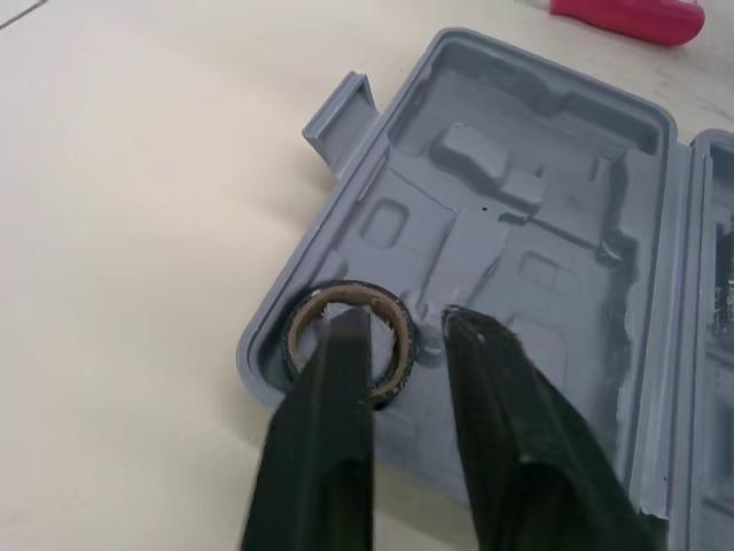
Input: The surface at x=290, y=400 further away than the surface at x=410, y=249?
Output: nope
Input: What is the distance between the camera and the surface at x=205, y=192, in centimeters? Roughly is fine.
Output: 17 centimetres
Input: Give the depth of the surface at x=702, y=148 relative to the camera. In centimeters, please. Roughly is fine.
Output: 20 centimetres
Input: how far is the surface at x=290, y=400 from the surface at x=525, y=320 in real life
In centimeters, please. Roughly is fine.
Output: 11 centimetres
Input: how far apart the surface at x=205, y=192 and the surface at x=290, y=410
In centimeters, please. Roughly is fine.
Output: 13 centimetres
